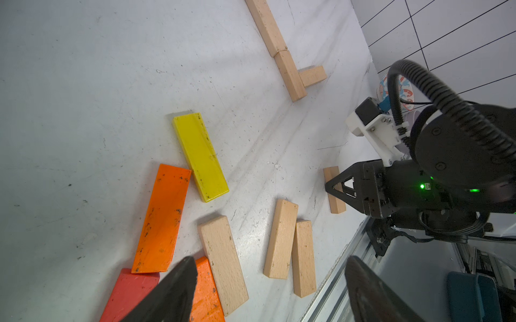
Prompt: Please report the distance between the lens and the orange block at pixel (156, 245). In cm, please. Number only.
Response: 16.0

Prompt: Required end-effector translation to the red block at pixel (135, 285)? In cm, please.
Response: left: 10.7 / down: 6.2 / forward: 2.7

Prompt: how far should the hand go to the side and up or down to be in front of the yellow block at pixel (189, 124)
In cm, please.
Response: left: 8.2 / up: 3.5

Prompt: L/R offset to the orange block at pixel (156, 245) from the tips? In cm, please.
Response: left: 9.7

Prompt: How much more must the gripper move forward for its fingers to be level with the yellow block at pixel (189, 124)? In cm, please. Number only.
Response: 12.5

